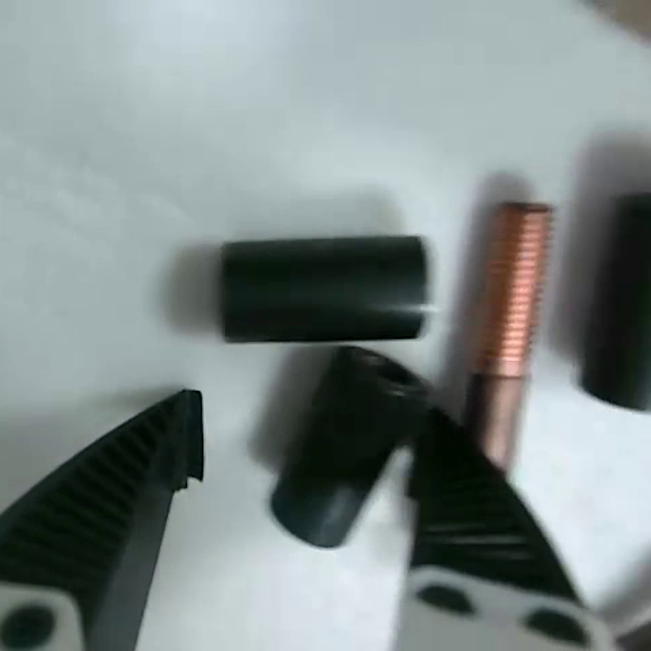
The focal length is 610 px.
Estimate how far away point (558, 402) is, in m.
0.111
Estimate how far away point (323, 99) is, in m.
0.098
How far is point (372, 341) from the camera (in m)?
0.100
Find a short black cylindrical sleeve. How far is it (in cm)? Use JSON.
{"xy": [346, 455], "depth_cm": 10.6}
